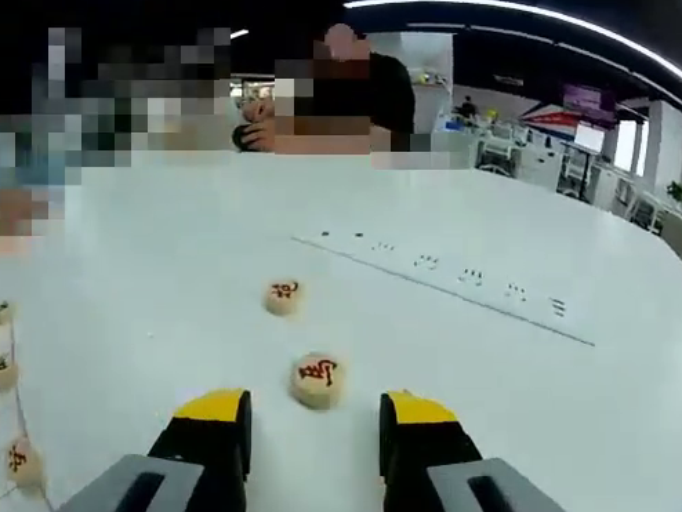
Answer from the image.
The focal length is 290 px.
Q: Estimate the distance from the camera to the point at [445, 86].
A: Relative to the camera, the point at [445, 86] sits at a depth of 3142 millimeters.
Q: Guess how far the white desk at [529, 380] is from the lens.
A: From the viewpoint of this photo, the white desk at [529, 380] is 133 millimeters away.
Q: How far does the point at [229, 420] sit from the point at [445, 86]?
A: The estimated distance from the point at [229, 420] to the point at [445, 86] is 4054 millimeters.
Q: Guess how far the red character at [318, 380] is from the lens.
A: The red character at [318, 380] has a depth from the camera of 127 millimeters.
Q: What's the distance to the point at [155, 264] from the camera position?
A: The depth at the point at [155, 264] is 225 millimeters.
